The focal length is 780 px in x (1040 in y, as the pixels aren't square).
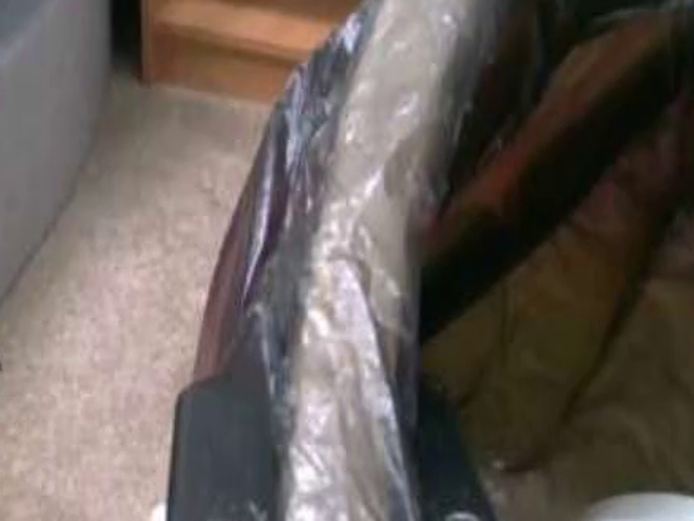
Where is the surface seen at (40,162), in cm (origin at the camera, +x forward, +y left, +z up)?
(65.5, 26.8, 6.5)

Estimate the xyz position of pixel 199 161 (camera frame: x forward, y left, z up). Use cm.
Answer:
(83.8, 16.2, 8.1)

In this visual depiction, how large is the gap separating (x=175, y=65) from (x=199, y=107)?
0.075m

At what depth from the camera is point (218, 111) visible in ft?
3.016

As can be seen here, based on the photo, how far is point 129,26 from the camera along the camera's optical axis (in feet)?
3.340

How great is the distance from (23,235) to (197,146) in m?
0.256

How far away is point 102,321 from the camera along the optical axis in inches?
25.27

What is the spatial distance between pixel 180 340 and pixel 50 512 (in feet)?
0.553

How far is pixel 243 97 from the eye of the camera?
0.967m

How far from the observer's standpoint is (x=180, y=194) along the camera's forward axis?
2.588 feet

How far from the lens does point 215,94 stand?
964mm

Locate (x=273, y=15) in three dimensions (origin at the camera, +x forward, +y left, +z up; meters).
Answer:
(1.041, 0.099, 0.242)

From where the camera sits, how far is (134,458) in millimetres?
549

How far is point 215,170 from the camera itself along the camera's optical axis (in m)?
0.840

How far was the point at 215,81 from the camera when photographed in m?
0.972
